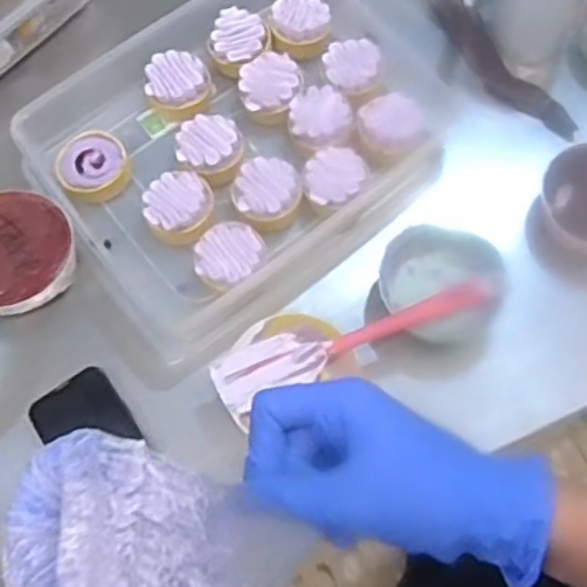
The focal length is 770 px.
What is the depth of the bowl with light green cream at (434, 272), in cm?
74.6
